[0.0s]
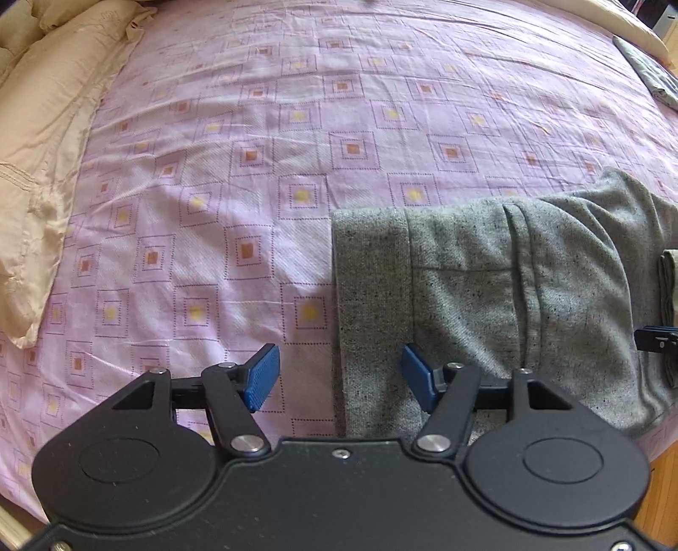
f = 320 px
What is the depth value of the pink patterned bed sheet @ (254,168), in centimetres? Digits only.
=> 23.5
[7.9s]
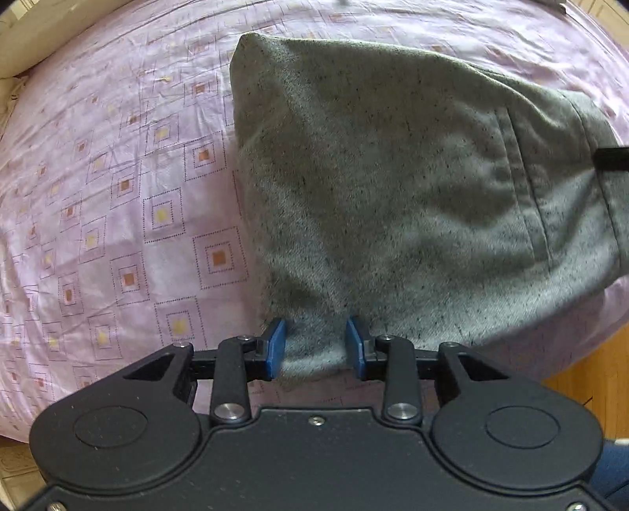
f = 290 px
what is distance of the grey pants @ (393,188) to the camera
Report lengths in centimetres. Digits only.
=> 15.3
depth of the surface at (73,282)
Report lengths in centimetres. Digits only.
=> 20.2
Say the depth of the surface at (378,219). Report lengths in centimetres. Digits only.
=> 15.2
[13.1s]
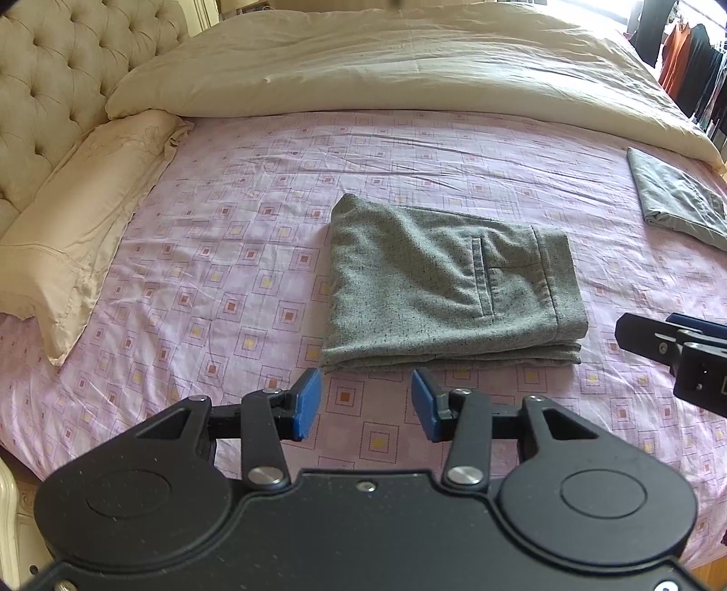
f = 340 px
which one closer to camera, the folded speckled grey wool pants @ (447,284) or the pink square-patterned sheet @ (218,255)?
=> folded speckled grey wool pants
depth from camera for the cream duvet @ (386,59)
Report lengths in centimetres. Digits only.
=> 70.1
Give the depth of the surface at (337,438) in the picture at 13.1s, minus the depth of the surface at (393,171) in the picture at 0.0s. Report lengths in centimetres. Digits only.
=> 9.5
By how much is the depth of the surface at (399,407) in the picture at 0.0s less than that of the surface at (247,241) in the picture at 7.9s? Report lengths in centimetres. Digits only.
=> 5.0
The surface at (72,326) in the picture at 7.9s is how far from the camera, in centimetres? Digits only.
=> 19.4
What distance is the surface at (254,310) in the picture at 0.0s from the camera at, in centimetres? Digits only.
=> 19.9
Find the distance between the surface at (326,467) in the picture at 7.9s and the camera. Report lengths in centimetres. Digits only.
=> 4.5
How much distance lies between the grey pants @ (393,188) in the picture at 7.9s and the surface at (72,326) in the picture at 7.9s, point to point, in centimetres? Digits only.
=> 28.7
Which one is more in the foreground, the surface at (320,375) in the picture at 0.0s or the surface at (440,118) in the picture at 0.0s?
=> surface at (320,375) in the picture at 0.0s
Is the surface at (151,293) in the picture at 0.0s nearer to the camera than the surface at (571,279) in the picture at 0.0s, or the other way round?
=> surface at (571,279) in the picture at 0.0s
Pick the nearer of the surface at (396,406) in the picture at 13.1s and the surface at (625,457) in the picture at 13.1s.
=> surface at (625,457) in the picture at 13.1s
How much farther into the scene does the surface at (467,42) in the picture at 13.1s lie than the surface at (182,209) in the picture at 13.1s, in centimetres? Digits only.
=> 22.7
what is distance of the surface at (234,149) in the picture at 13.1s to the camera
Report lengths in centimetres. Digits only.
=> 64.1
